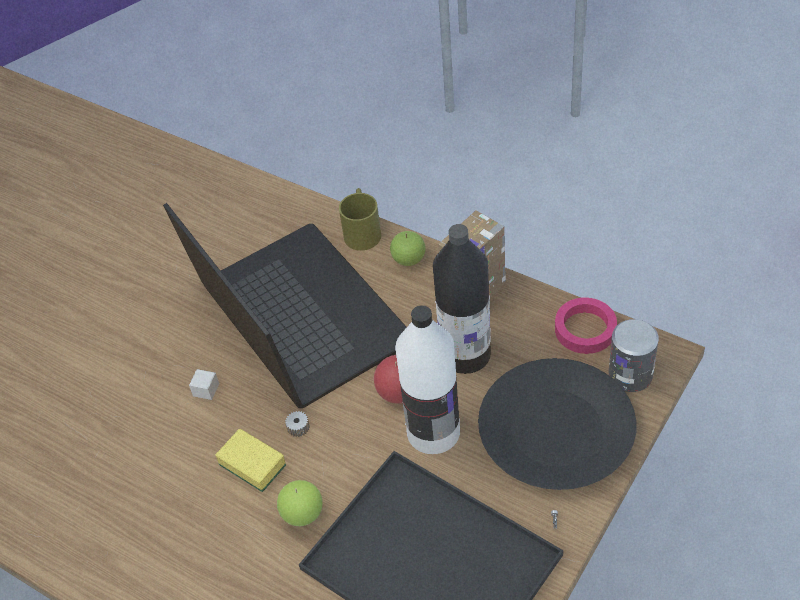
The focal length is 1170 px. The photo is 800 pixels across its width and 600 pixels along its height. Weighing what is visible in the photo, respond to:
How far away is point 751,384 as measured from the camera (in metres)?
2.851

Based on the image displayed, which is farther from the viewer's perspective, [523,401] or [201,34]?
[201,34]

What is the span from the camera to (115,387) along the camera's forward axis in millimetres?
2040

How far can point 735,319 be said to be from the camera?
9.781 ft

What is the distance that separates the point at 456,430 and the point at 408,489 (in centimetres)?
12.3

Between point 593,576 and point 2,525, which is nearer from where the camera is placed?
point 2,525

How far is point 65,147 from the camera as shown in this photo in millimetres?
2453

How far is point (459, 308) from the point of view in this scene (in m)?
1.864

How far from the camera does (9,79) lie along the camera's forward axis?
8.577 ft

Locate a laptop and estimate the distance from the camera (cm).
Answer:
(300,310), 210.3 cm

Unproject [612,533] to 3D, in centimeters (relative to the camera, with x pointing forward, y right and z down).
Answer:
(262.6, 47.8, 52.5)

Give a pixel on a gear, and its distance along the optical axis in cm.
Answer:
(297, 424), 193.5 cm

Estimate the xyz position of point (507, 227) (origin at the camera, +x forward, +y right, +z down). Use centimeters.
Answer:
(324.7, 29.9, -20.1)

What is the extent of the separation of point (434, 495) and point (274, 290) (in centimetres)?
52.0

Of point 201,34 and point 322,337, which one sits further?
point 201,34

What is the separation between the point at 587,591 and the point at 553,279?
0.895 metres

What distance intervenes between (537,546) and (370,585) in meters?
0.260

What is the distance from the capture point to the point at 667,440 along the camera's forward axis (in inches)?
109.02

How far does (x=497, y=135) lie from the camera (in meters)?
3.487
